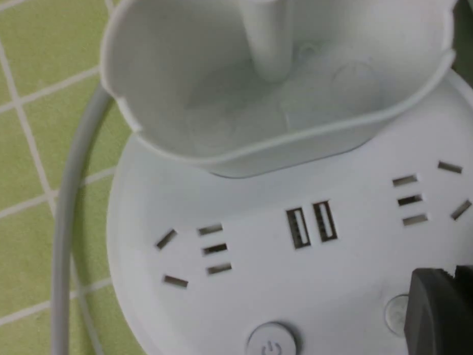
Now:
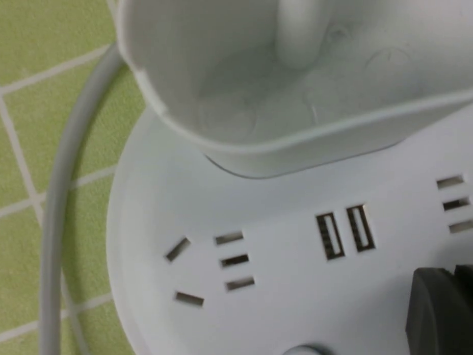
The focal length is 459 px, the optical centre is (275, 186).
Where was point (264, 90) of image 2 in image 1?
[242, 100]
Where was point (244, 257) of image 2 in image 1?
[223, 246]
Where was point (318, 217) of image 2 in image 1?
[288, 211]
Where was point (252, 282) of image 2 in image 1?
[229, 267]
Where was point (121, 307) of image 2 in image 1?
[119, 287]
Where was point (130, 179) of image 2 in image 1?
[127, 178]
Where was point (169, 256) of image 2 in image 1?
[159, 245]
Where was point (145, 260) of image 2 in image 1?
[138, 248]
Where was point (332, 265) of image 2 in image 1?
[299, 253]
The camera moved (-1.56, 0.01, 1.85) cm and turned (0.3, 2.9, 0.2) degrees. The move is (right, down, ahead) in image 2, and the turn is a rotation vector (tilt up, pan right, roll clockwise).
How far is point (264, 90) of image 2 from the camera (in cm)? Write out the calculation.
Match in image 1: (242, 100)
Lens distortion: small
With the camera's turn undone = (242, 100) rotated by (-0.3, -2.9, -0.2) degrees = (218, 102)
Parallax in x = 218 - 264 = -46 px
Pixels from centre = 218 - 275 = -57 px
Depth = (focal length * move right - pixels from centre * move ahead) / parallax = (459 * (-1.56) - (-57) * 1.85) / (-46) = (-716.04 - (-105.45)) / (-46) = -610.59 / (-46) = 13.3 cm
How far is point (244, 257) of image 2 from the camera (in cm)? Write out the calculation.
Match in image 1: (223, 246)
Lens distortion: small
With the camera's turn undone = (223, 246) rotated by (-0.3, -2.9, -0.2) degrees = (199, 249)
Parallax in x = 199 - 244 = -45 px
Pixels from centre = 199 - 275 = -76 px
Depth = (focal length * move right - pixels from centre * move ahead) / parallax = (459 * (-1.56) - (-76) * 1.85) / (-45) = (-716.04 - (-140.6)) / (-45) = -575.44 / (-45) = 12.8 cm
